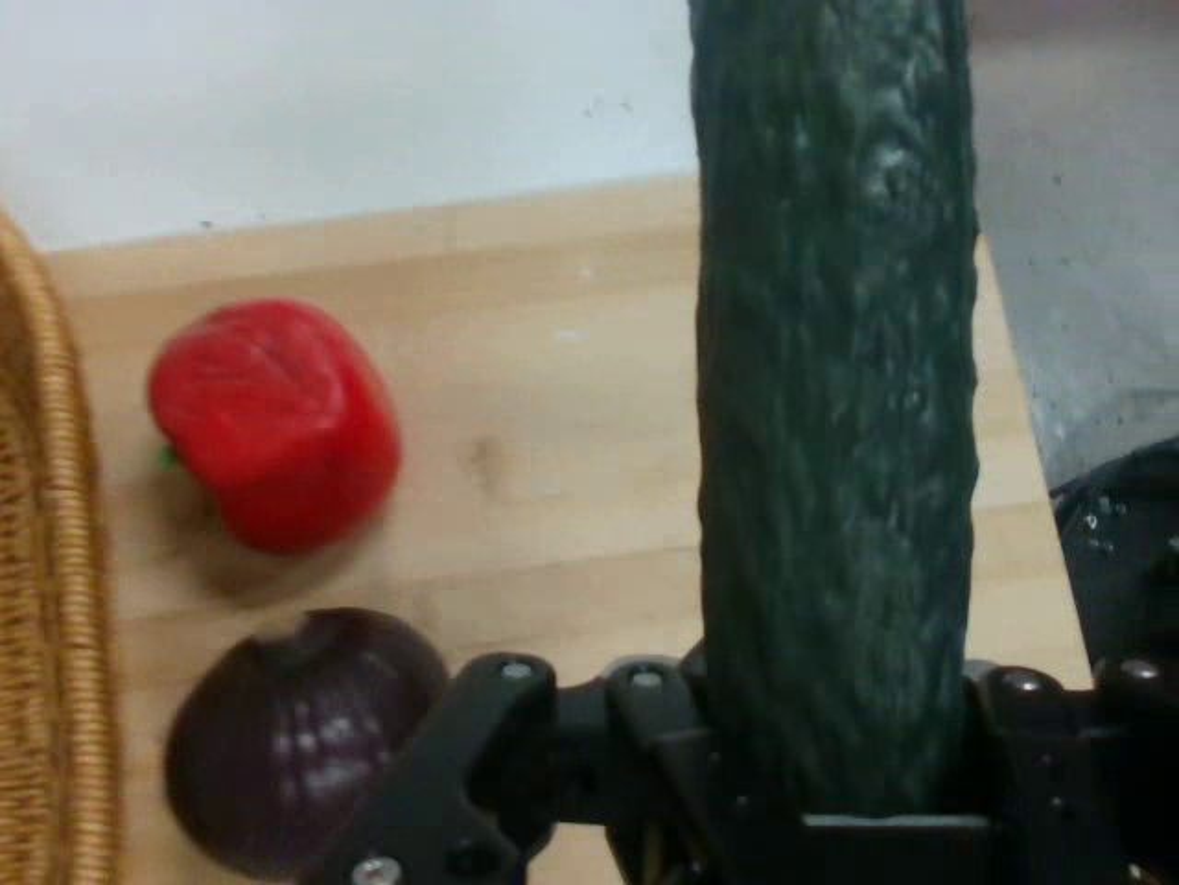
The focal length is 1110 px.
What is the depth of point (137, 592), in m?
0.375
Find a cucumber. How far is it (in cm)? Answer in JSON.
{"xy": [831, 406], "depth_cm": 11.8}
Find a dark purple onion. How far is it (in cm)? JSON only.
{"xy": [304, 740], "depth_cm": 29.6}
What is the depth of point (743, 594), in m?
0.124
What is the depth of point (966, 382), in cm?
12.4
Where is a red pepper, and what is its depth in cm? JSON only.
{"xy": [277, 424], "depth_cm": 32.9}
